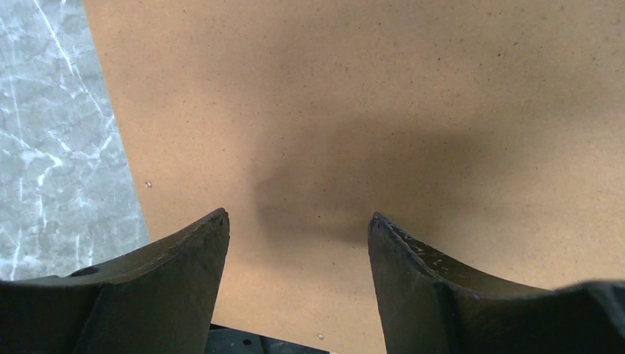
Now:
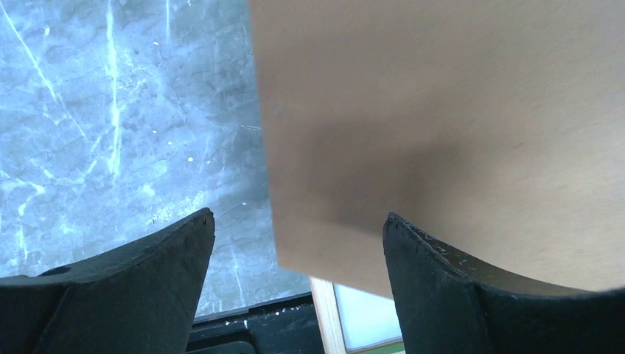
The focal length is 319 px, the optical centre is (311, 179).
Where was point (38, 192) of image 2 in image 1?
[56, 164]
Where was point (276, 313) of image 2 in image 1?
hidden
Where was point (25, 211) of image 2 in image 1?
[44, 181]
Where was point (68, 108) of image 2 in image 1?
[84, 82]
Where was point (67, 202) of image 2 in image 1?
[83, 176]
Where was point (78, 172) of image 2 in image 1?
[94, 147]
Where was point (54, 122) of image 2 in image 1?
[71, 95]
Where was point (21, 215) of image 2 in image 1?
[40, 185]
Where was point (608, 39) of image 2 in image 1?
out of view
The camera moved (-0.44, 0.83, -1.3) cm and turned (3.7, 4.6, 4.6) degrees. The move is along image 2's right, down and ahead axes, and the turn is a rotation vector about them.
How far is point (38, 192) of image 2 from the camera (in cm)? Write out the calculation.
Same point in image 1: (56, 164)
Lens distortion: small
With the camera's turn undone = (56, 164) rotated by (-3.7, -4.6, -4.6) degrees = (11, 207)
Disparity in x = 11 − 38 = -27 px
Pixels from centre = 11 − 311 = -300 px
Depth = (focal length × move right − pixels from centre × move ahead) / disparity = (319 × (-0.44) − (-300) × (-1.3)) / (-27) = (-140.36 − 390) / (-27) = -530.36 / (-27) = 19.6 cm
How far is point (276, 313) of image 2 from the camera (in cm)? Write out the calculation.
Same point in image 1: hidden, so can't triangulate
Depth by eye ≈ 24.3 cm
